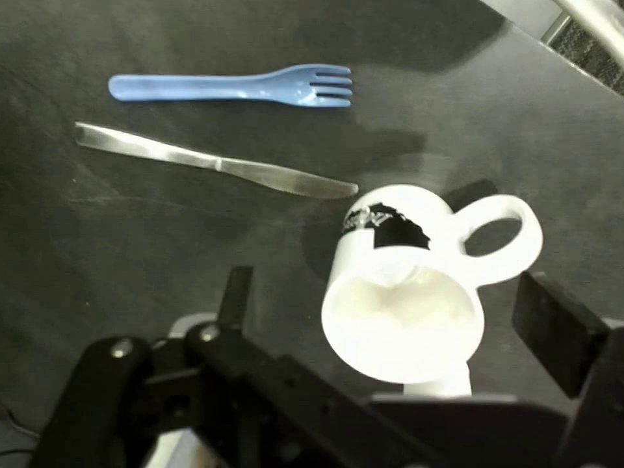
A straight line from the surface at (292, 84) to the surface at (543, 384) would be 30.8 centimetres long.
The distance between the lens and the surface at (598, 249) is 33.4 centimetres.
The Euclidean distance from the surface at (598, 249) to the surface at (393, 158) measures 15.5 centimetres.
